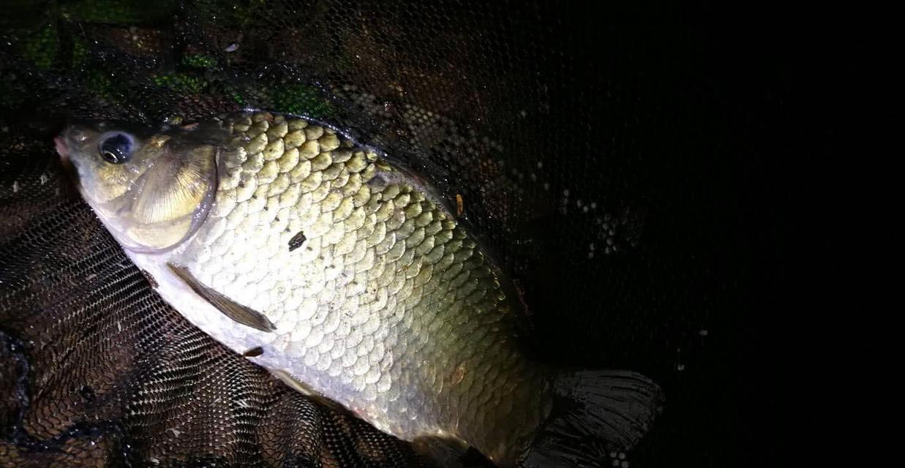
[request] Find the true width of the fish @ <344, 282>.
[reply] 10.7 centimetres
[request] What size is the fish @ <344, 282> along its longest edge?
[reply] 28.5 centimetres
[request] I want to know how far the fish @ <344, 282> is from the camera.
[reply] 28.0 centimetres
